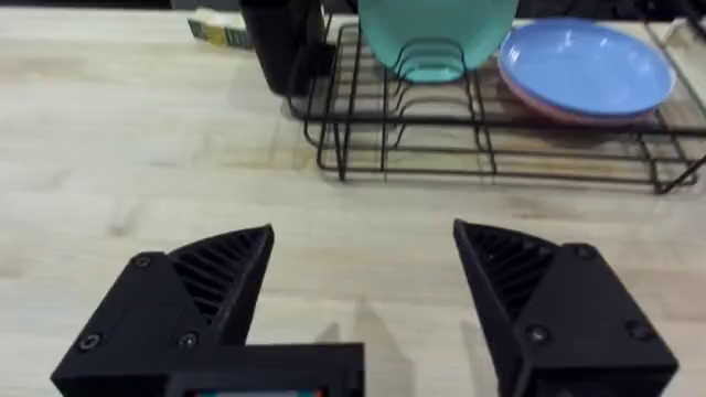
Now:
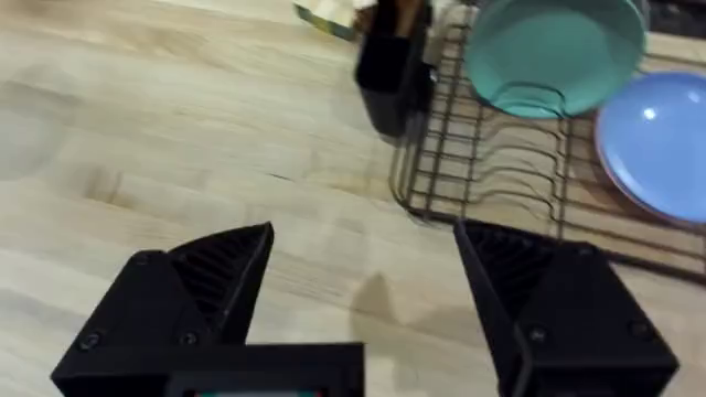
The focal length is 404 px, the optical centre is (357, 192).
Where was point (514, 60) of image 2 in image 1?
[404, 18]
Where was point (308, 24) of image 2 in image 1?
[203, 42]
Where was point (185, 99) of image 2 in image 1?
[53, 111]
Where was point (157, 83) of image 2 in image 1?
[20, 101]
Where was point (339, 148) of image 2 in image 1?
[236, 130]
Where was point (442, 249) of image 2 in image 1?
[367, 206]
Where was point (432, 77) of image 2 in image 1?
[331, 57]
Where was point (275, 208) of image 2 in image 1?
[157, 197]
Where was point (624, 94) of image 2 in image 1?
[515, 37]
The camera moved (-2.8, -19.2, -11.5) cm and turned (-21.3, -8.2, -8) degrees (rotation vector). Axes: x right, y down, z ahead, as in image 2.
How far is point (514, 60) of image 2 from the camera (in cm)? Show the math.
Same point in image 1: (404, 18)
Lens distortion: small
With the camera's turn undone = (404, 18) rotated by (21.3, 8.2, 8) degrees = (533, -201)
Disparity in y = -201 - 60 = -261 px
Pixels from centre = -201 - 192 = -393 px
Depth = (focal length * move down - pixels from centre * move ahead) / disparity = (404 * (-19.2) - (-393) * (-11.5)) / (-261) = (-7756.8 - 4519.5) / (-261) = -12276.3 / (-261) = 47.0 cm
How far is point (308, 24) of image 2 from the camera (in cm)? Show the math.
Same point in image 1: (203, 42)
Lens distortion: small
With the camera's turn undone = (203, 42) rotated by (21.3, 8.2, 8) degrees = (275, -177)
Disparity in y = -177 - 24 = -201 px
Pixels from centre = -177 - 192 = -369 px
Depth = (focal length * move down - pixels from centre * move ahead) / disparity = (404 * (-19.2) - (-369) * (-11.5)) / (-201) = (-7756.8 - 4243.5) / (-201) = -12000.3 / (-201) = 59.7 cm
